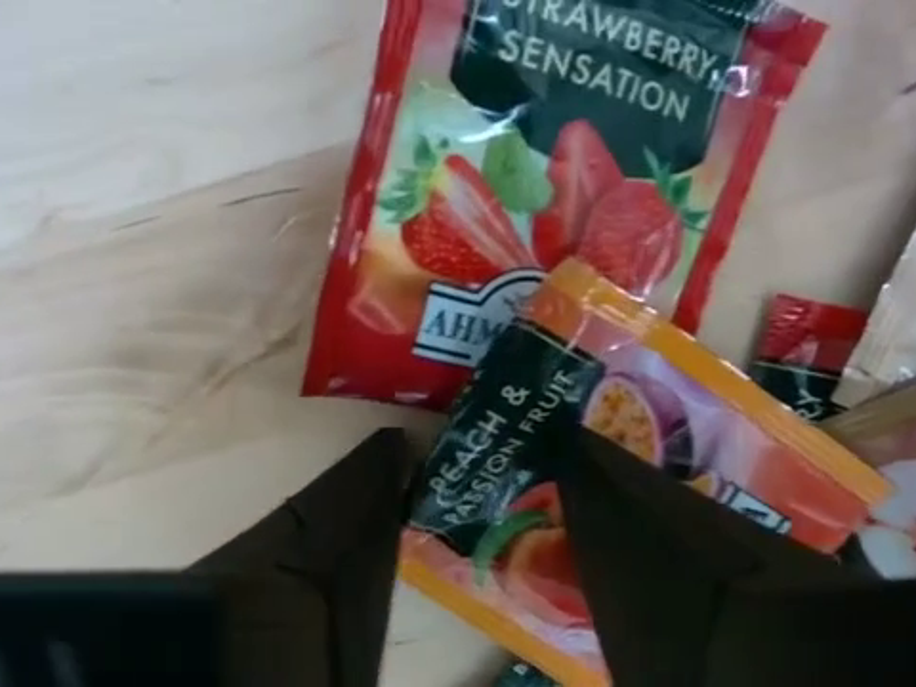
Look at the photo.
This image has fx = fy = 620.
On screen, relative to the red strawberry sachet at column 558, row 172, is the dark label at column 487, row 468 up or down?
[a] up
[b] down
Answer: b
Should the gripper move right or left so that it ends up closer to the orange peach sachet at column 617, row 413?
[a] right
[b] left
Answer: a
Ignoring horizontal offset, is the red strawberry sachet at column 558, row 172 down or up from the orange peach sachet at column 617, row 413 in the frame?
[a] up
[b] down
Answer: a
